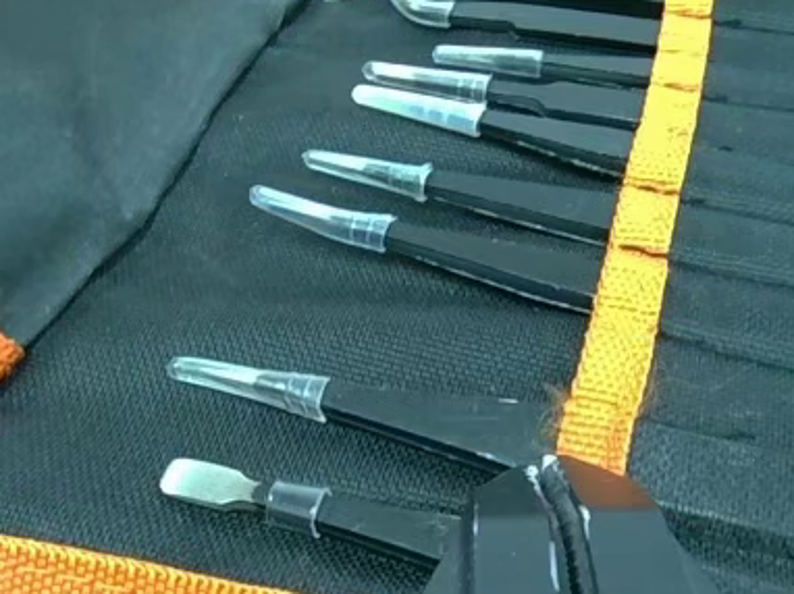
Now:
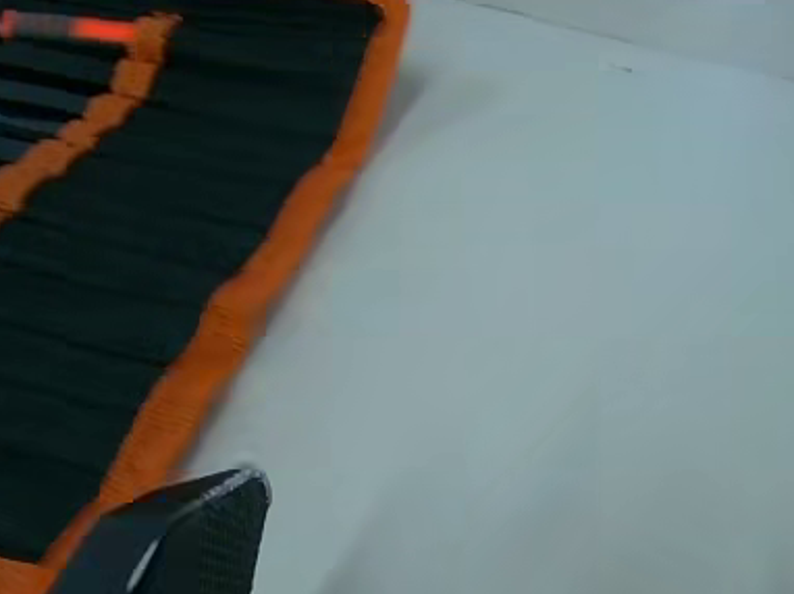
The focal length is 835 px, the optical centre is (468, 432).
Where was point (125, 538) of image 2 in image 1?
on the gripper
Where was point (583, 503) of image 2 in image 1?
out of view
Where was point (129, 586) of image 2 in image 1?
on the gripper
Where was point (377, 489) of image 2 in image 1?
out of view
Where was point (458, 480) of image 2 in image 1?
out of view
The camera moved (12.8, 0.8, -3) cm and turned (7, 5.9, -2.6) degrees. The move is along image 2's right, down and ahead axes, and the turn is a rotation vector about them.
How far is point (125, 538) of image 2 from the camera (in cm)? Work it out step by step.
In image 1: it moves with the camera, so can't triangulate
Depth by eye ≈ 7.1 cm
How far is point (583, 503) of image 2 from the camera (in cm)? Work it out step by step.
In image 1: out of view, so can't triangulate
Depth by eye ≈ 14.8 cm
